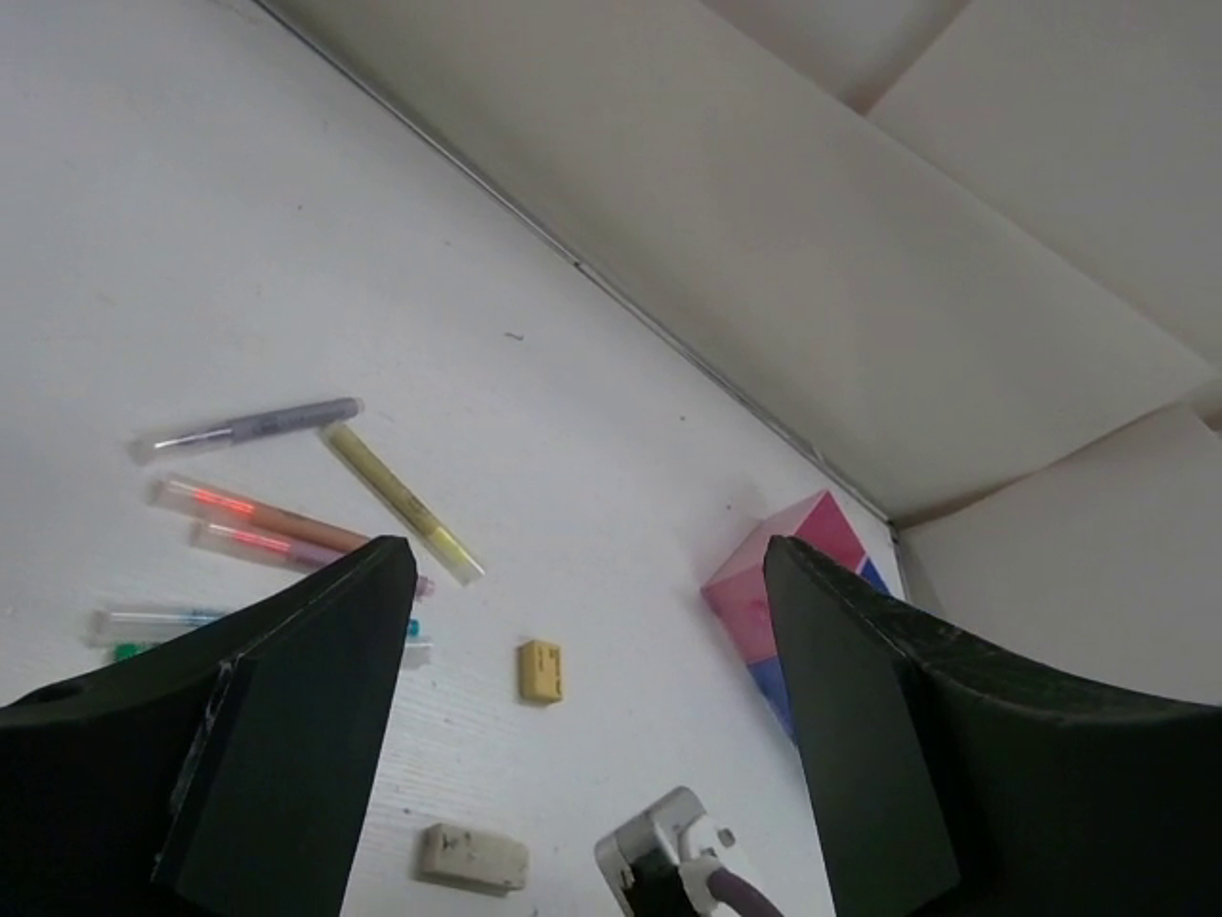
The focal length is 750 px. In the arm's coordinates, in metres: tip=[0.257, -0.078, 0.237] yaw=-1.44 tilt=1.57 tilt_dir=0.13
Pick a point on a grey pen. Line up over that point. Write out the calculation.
Grey pen: at (249, 428)
Going straight down, the gripper lands at: (162, 791)
Gap right in the picture ≈ -0.023 m (measured parallel to the ground, though from here the point appears right of the landing spot)
Gap up in the picture ≈ 0.163 m
Picture right, in the arm's axes = (cos(yaw), sin(yaw)) = (cos(-1.44), sin(-1.44)) = (0.130, -0.991)
Picture up, in the arm's axes = (-sin(yaw), cos(yaw)) = (0.991, 0.130)
Move = gap right · picture right + gap up · picture up = -0.023 · (0.130, -0.991) + 0.163 · (0.991, 0.130) = (0.159, 0.044) m
Target = tip + move = (0.257, -0.078) + (0.159, 0.044) = (0.416, -0.034) m
Length of the move = √(0.159² + 0.044²) = 0.165 m
Lined up before moving (within 0.02 m)? 0.165 ≥ 0.02, so no
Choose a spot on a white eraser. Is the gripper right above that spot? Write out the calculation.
White eraser: at (482, 860)
Going straight down, the gripper lands at: (162, 791)
Gap right in the picture ≈ 0.144 m
Gap up in the picture ≈ -0.004 m
Picture right, in the arm's axes = (cos(yaw), sin(yaw)) = (cos(-1.44), sin(-1.44)) = (0.130, -0.991)
Picture up, in the arm's axes = (-sin(yaw), cos(yaw)) = (0.991, 0.130)
Move = gap right · picture right + gap up · picture up = 0.144 · (0.130, -0.991) + (-0.004) · (0.991, 0.130) = (0.015, -0.143) m
Target = tip + move = (0.257, -0.078) + (0.015, -0.143) = (0.272, -0.221) m
Length of the move = √(0.015² + (-0.143)²) = 0.144 m
Lined up (within 0.02 m)? 0.144 ≥ 0.02, so no
